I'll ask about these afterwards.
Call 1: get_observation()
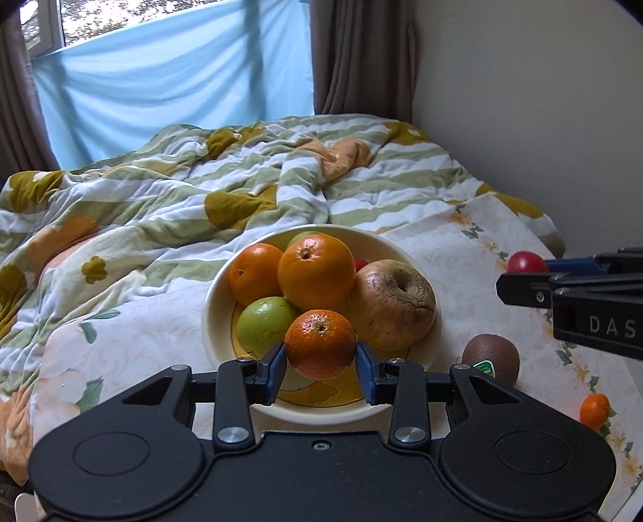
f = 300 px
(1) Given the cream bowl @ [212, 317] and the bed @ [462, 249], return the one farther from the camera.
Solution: The bed
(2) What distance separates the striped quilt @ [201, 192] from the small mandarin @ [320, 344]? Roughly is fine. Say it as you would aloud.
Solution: Sixty-two centimetres
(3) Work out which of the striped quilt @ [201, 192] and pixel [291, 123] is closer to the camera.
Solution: The striped quilt @ [201, 192]
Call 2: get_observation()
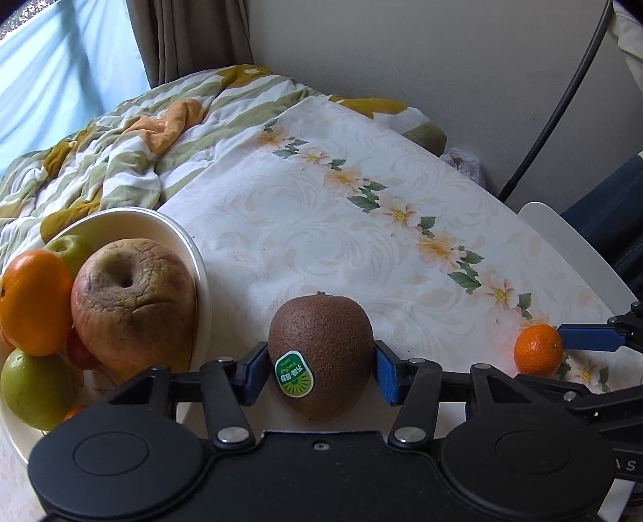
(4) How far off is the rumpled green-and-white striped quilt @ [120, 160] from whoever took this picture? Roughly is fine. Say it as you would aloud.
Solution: Forty-eight centimetres
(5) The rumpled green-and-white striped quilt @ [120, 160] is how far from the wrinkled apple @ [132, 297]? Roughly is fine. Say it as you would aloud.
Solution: Fifty-five centimetres
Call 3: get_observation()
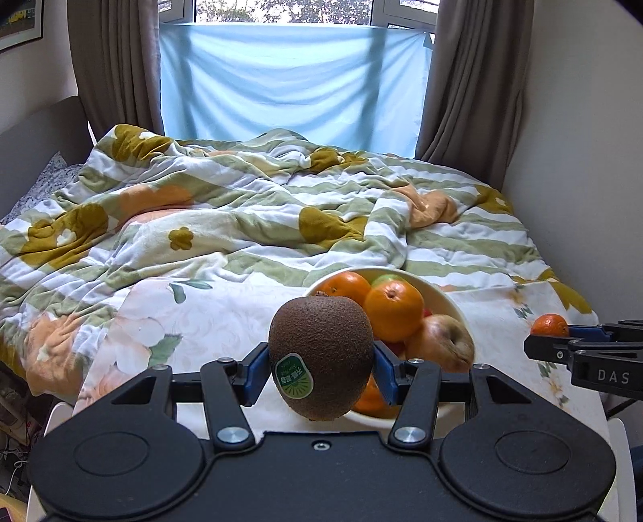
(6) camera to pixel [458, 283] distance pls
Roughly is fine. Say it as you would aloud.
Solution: Sixty-one centimetres
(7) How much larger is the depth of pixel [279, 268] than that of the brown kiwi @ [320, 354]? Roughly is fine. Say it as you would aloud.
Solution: Fifty-three centimetres
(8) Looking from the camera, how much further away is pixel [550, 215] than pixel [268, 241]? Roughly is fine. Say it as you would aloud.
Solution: Fourteen centimetres
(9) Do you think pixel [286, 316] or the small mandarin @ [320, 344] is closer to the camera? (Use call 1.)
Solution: The small mandarin @ [320, 344]
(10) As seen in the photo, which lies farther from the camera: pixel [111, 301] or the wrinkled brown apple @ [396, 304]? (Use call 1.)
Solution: Pixel [111, 301]
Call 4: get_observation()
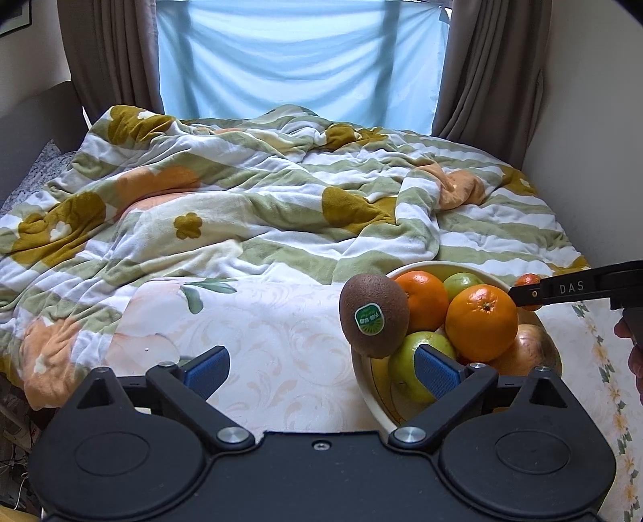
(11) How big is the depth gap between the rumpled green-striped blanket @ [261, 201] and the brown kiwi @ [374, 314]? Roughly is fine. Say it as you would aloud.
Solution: Forty-four centimetres
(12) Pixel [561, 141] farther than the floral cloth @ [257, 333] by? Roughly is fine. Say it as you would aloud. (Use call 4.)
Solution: Fifty-two centimetres
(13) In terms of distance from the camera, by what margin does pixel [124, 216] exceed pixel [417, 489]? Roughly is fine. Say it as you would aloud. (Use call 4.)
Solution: Fifty-seven centimetres
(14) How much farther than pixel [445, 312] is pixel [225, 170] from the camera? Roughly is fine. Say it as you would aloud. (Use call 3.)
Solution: Forty-nine centimetres
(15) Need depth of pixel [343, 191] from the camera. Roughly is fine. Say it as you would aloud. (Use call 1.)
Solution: Seventy-four centimetres
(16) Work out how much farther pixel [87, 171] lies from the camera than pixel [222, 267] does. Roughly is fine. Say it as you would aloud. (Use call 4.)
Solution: Eleven centimetres
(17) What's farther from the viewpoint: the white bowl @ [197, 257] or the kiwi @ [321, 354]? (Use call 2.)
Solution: The white bowl
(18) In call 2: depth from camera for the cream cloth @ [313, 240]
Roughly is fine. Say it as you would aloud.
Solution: Twenty-one centimetres
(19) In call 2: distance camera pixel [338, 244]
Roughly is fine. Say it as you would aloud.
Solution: Twenty centimetres
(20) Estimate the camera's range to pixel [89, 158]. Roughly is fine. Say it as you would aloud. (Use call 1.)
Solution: One hundred two centimetres
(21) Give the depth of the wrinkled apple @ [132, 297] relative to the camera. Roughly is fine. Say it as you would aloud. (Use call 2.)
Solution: Eleven centimetres
